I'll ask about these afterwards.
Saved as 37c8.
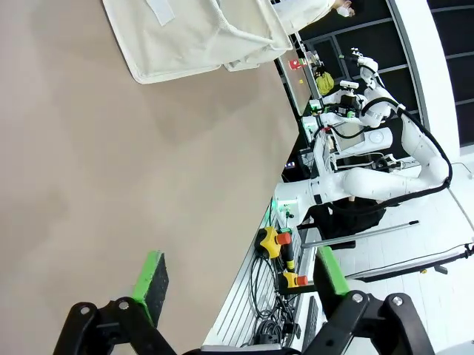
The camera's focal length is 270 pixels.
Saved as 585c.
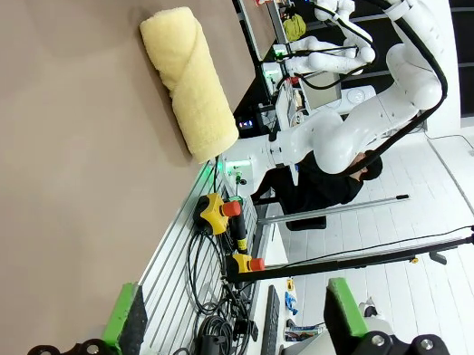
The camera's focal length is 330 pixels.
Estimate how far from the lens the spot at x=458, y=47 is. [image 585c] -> 342.5 centimeters
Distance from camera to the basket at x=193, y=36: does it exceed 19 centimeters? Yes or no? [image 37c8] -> yes
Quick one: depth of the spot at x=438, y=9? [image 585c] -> 328.1 centimeters
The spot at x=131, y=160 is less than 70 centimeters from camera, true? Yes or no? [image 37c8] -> yes
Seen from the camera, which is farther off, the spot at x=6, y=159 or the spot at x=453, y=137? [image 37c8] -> the spot at x=453, y=137
